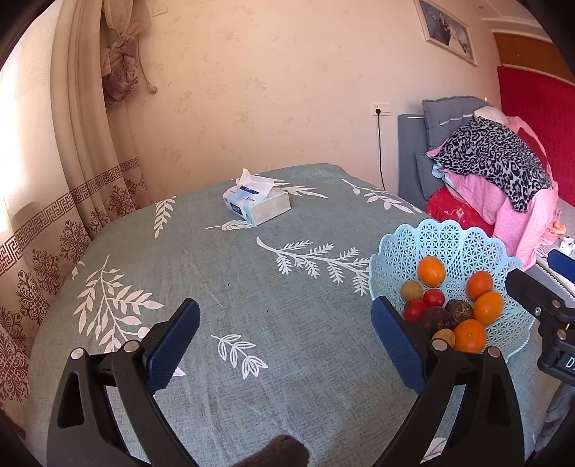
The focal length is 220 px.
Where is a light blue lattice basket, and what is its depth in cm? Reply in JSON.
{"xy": [468, 252], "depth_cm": 22.8}
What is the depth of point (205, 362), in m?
0.199
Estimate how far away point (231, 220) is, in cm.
45.8
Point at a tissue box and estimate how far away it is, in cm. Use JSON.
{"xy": [250, 205], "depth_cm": 40.0}
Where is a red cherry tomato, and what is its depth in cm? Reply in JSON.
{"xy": [434, 297], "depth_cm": 19.4}
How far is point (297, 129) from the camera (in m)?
1.160
